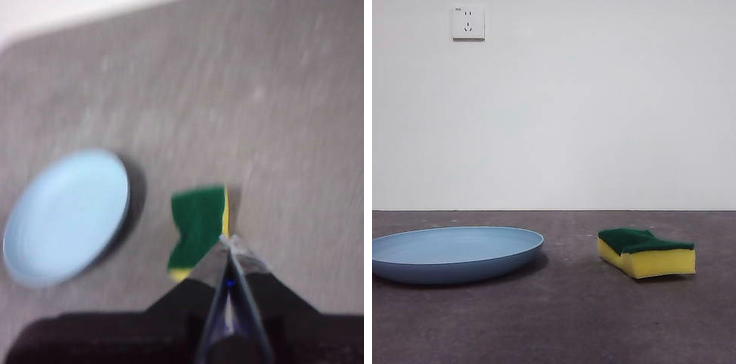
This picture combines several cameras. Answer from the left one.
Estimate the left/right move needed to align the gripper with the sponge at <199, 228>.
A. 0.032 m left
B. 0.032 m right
A. 0.032 m left
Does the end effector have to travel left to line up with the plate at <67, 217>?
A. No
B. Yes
B. Yes
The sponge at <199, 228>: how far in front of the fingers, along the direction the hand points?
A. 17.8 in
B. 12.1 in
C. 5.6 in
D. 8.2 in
D. 8.2 in
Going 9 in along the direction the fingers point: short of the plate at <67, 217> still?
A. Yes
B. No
A. Yes
